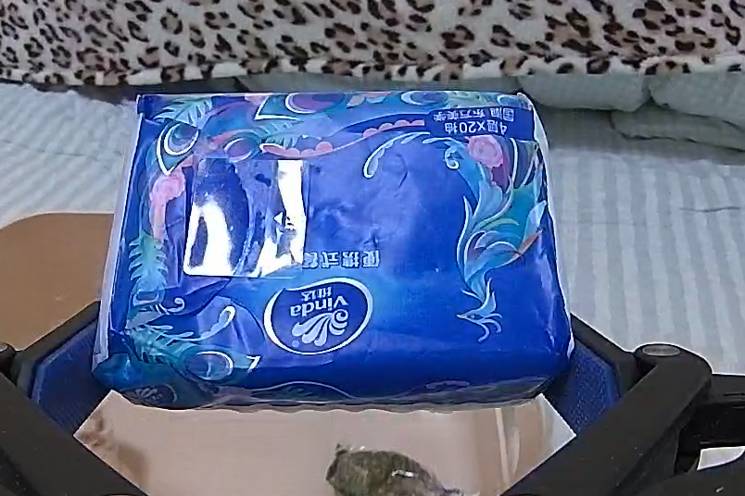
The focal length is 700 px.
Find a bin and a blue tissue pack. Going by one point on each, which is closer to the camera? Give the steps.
Bin: pixel (27, 245), depth ≈ 39.5 cm
Blue tissue pack: pixel (333, 245), depth ≈ 11.7 cm
Depths: 11.7 < 39.5
Closer to the camera: blue tissue pack
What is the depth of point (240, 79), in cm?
76.0
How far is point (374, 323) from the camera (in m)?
0.108
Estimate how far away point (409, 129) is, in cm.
13.0
